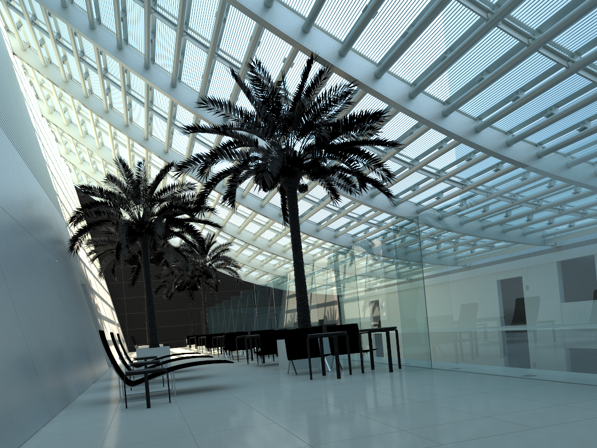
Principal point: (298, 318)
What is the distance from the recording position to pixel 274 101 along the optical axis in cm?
1078

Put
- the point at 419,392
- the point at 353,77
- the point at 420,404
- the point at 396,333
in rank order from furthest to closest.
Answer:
the point at 353,77
the point at 396,333
the point at 419,392
the point at 420,404

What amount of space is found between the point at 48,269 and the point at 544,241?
9.63 m

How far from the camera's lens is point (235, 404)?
6599 millimetres

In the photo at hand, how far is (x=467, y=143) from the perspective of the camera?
12.6m

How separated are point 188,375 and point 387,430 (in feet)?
27.5

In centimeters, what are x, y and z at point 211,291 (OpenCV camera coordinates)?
(-709, -217, 4134)

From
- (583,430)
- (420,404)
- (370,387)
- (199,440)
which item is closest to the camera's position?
(583,430)

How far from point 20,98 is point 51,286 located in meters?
10.6

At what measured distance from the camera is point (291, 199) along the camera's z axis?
11684mm

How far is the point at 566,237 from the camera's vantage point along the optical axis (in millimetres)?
5783

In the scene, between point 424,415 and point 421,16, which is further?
point 421,16

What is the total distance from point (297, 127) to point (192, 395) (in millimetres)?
6087

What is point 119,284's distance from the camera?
3931 centimetres

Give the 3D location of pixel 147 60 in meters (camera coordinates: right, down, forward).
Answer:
(-4.67, -8.00, 15.76)

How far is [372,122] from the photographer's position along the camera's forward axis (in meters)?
10.5

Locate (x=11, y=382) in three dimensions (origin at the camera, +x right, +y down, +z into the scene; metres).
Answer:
(-3.08, 0.68, 5.47)

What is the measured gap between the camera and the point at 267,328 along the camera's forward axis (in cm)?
1960

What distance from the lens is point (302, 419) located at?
5.17 meters

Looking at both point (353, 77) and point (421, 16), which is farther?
point (353, 77)

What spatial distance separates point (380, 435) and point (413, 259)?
16.9 ft

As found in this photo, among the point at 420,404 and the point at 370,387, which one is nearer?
the point at 420,404

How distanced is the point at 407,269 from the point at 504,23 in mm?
5040
